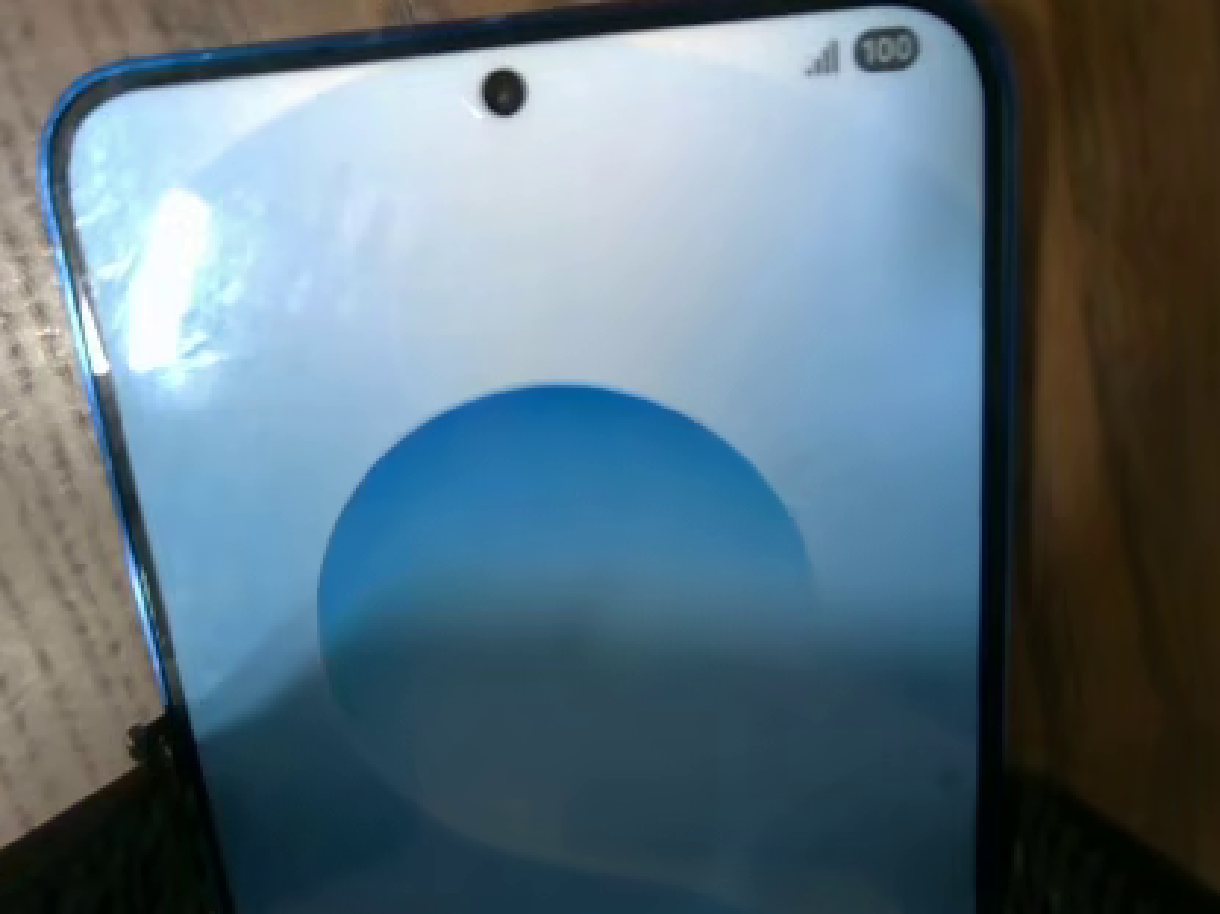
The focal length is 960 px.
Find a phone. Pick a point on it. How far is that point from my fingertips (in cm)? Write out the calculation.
Where the fingertips would meet: at (597, 821), depth ≈ 9.5 cm
Phone: at (536, 280), depth ≈ 7.9 cm
Forward = object depth - fingertip depth = 7.9 - 9.5 = -1.6 cm
Right of the fingertips ≈ -0.5 cm
Down from the fingertips ≈ -5.0 cm
Straight-line distance = √(forward² + right² + down²) = √((-1.6)² + (-0.5)² + (-5.0)²) = 5.3 cm
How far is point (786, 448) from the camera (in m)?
0.081
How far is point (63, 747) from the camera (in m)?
0.100
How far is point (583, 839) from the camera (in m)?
0.090
